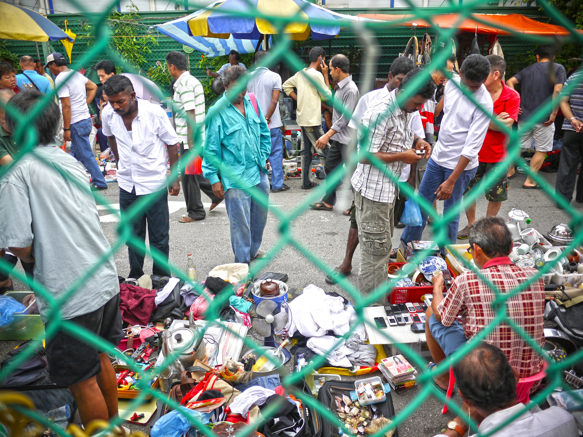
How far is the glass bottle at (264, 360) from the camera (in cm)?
311.5
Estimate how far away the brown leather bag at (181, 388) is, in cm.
278.7
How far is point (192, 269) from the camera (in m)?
4.199
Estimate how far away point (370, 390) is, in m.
2.787
